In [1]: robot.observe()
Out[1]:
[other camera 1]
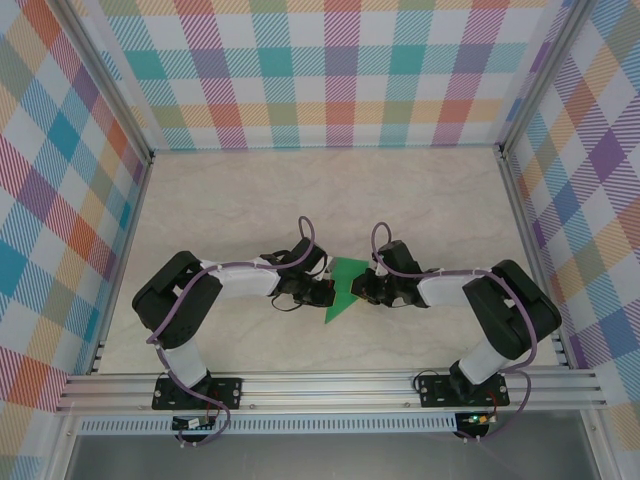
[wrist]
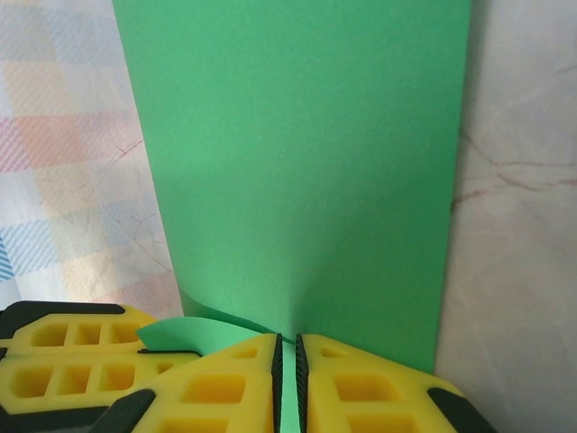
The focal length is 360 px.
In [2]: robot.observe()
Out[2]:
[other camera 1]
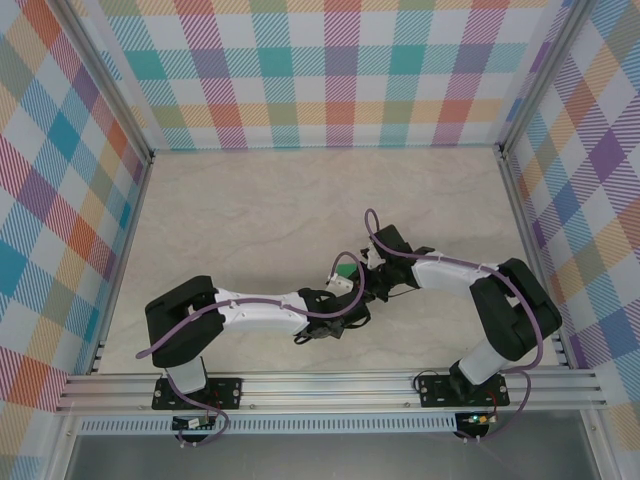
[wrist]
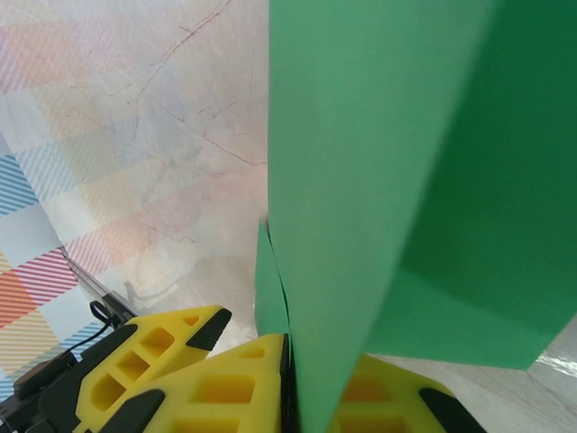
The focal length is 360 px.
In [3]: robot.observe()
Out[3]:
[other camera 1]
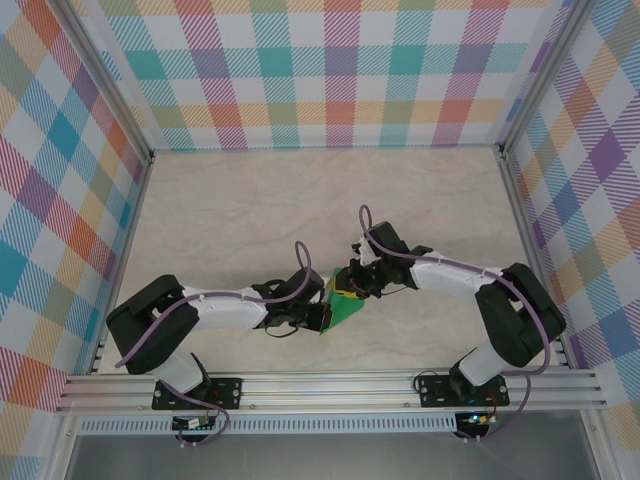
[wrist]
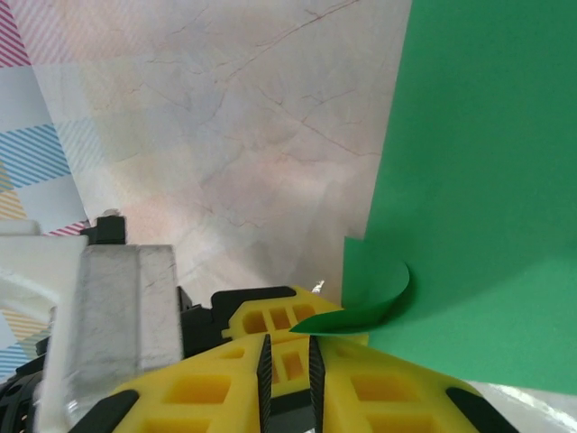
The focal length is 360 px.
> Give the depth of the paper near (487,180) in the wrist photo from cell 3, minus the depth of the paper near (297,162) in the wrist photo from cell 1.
25 mm
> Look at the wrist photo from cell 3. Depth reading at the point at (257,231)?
roughly 209 mm
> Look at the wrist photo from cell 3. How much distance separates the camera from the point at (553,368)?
roughly 107 mm
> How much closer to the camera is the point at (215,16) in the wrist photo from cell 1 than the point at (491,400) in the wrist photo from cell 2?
25 mm
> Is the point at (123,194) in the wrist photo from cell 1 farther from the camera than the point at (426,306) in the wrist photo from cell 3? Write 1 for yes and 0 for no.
1
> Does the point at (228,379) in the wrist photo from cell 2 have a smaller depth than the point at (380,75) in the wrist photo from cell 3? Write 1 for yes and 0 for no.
1
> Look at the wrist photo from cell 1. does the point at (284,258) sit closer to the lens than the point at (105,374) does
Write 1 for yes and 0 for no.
1
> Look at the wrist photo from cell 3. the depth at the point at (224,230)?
roughly 239 mm
